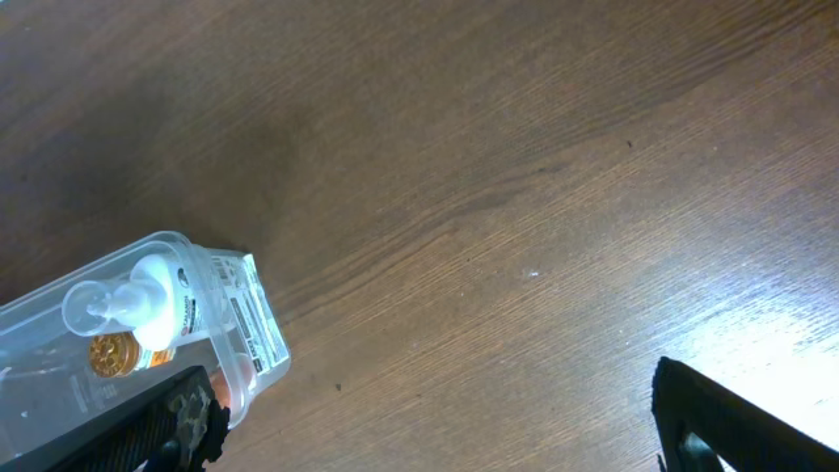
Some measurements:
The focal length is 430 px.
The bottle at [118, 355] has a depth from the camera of 12in.
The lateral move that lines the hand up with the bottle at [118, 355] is 9in to the left.
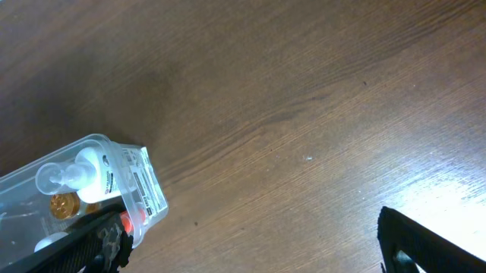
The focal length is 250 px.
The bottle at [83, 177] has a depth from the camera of 10in.
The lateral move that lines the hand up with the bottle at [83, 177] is 6in to the left.
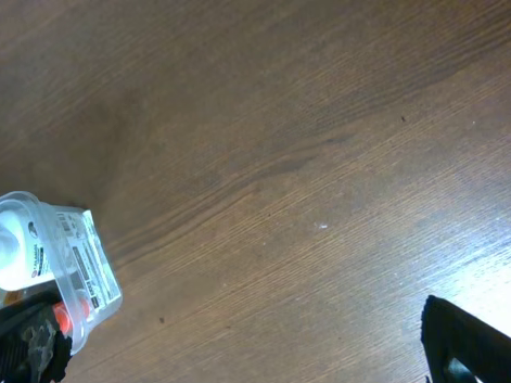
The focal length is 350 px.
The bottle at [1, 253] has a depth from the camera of 10in.
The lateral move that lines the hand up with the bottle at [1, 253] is 6in to the left.
